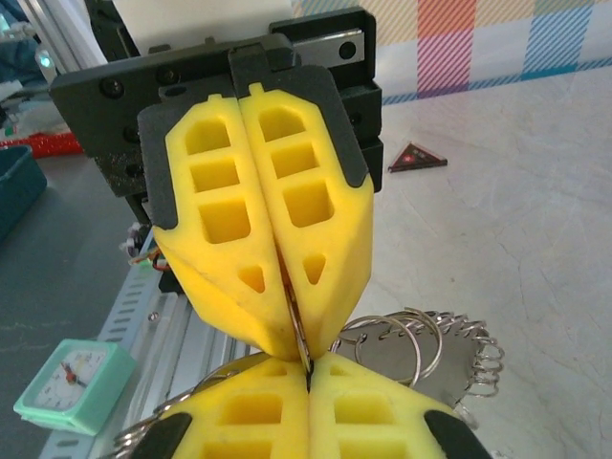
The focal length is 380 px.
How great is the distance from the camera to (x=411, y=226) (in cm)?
38.3

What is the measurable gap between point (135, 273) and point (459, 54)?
1.941 feet

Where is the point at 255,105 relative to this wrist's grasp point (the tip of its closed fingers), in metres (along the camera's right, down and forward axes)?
(-0.013, -0.067, 0.003)

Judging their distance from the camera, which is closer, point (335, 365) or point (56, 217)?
point (335, 365)

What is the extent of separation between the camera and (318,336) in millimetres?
75

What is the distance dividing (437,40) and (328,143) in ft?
2.04

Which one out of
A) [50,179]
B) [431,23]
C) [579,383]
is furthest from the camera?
[50,179]

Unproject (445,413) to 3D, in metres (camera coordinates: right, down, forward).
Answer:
(0.024, 0.031, 0.062)

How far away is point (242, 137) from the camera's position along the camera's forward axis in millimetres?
91

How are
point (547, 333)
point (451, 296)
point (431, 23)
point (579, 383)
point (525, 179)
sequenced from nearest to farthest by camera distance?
point (579, 383), point (547, 333), point (451, 296), point (525, 179), point (431, 23)

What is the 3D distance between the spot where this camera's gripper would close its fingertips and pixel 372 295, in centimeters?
24.2

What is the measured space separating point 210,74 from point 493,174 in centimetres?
39.2

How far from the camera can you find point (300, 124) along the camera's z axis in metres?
0.09

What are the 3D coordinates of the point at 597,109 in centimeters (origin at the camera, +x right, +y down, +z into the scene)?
(38.1, -15.6, 48.0)

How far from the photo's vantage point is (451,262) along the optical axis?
13.26 inches

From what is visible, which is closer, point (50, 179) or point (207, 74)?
point (207, 74)

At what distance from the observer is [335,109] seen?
9.5cm

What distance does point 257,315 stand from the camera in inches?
2.92

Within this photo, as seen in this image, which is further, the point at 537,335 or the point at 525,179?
the point at 525,179

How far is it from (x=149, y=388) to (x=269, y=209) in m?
0.28

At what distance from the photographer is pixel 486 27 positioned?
0.59 metres

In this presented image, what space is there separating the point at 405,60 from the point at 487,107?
162mm

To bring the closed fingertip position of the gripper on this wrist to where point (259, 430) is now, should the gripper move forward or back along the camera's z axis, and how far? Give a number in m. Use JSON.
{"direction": "back", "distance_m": 0.034}

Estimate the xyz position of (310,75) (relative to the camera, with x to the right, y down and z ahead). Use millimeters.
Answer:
(2, -42, 101)

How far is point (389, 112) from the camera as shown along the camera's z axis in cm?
58.6

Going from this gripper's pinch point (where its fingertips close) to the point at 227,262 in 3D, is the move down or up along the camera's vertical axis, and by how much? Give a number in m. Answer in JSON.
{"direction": "up", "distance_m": 0.029}

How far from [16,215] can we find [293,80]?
589mm
